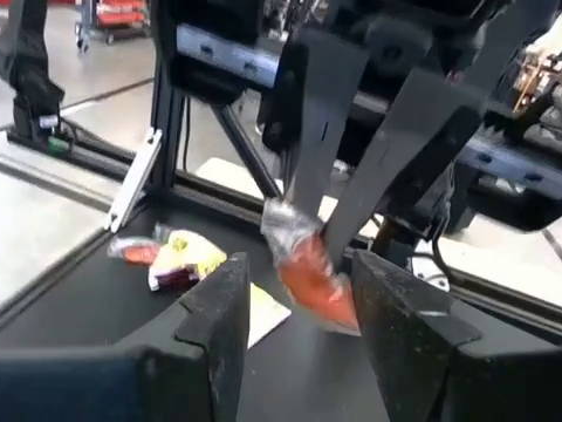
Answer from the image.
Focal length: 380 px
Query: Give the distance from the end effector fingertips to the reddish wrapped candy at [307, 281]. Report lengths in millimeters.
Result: Approximately 5 millimeters
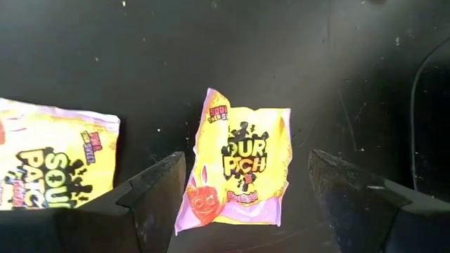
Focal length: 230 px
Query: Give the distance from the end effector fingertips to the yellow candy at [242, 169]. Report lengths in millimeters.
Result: Approximately 23 millimeters
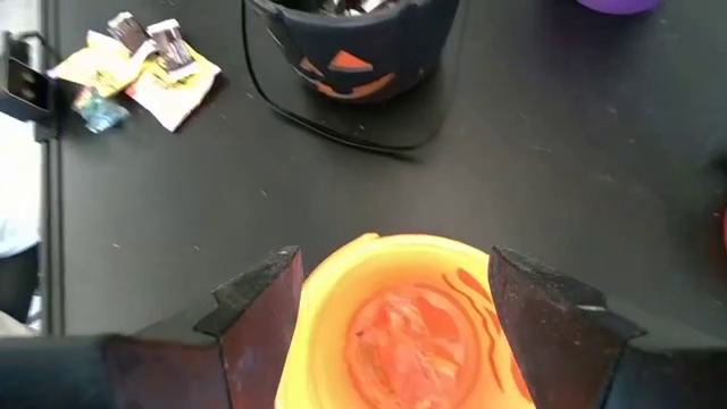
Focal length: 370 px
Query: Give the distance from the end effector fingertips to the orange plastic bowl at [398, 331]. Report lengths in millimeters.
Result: Approximately 199 millimeters
